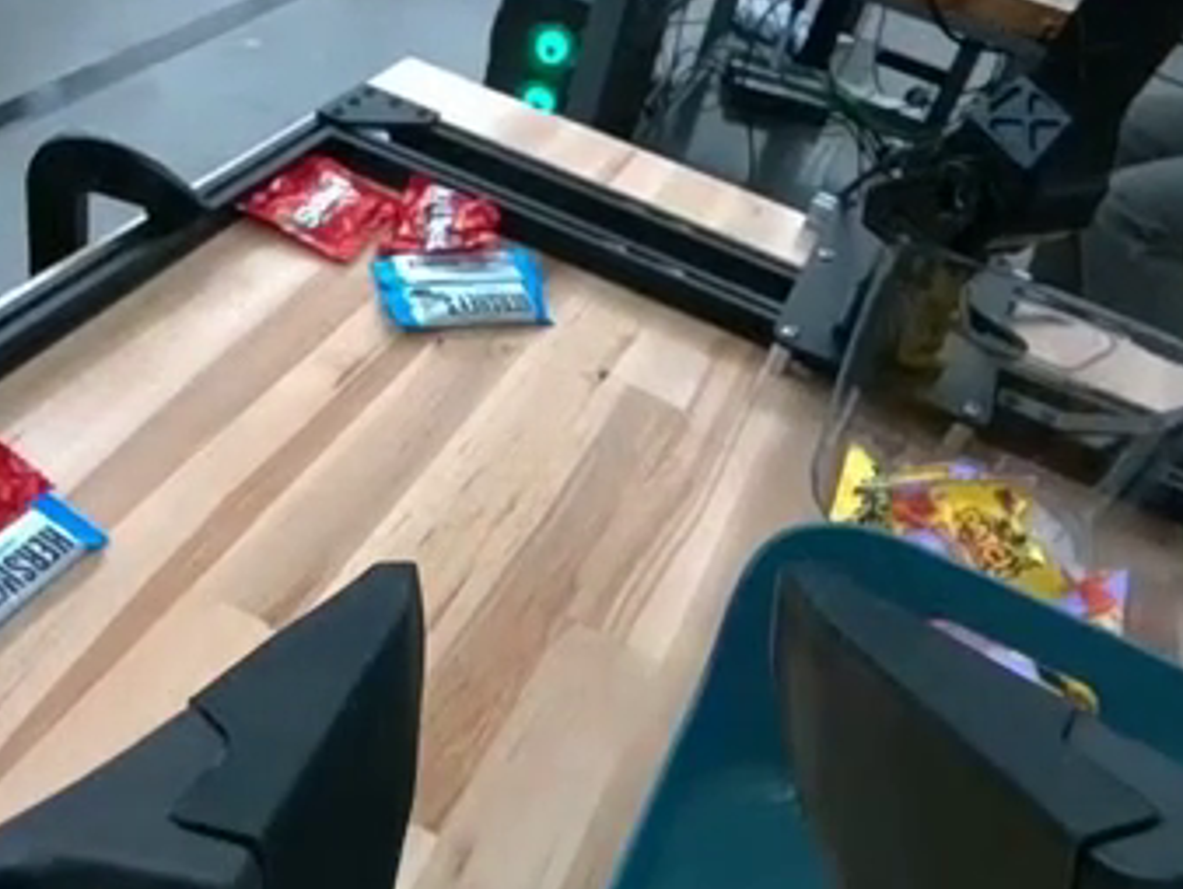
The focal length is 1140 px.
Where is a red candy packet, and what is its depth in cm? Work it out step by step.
Position in the image: (327, 204)
Edges: (274, 178), (376, 233)
Size in the image = √((376 - 274)² + (233 - 178)²) = 116 px
Physical size ≈ 7.1 cm
Distance from the camera = focal length · physical size / size in the image = 1140 · 7.1 / 116 = 69.8 cm
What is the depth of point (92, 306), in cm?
56.3
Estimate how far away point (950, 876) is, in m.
0.074
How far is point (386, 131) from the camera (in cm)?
74.0
